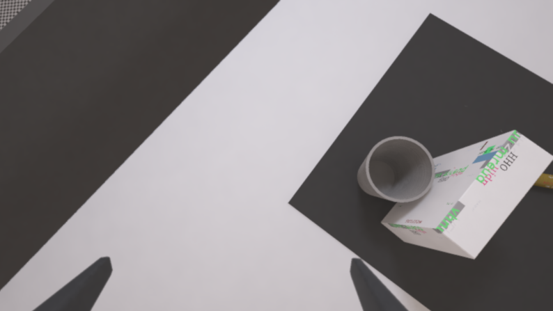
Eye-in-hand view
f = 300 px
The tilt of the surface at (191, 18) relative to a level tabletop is 90 deg.
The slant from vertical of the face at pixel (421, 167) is 8 deg.
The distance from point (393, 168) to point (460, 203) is 14.5 centimeters.
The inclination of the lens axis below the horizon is 79 deg.
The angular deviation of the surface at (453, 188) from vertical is 0 deg.
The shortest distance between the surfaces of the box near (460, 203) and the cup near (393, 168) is 0.5 centimeters.
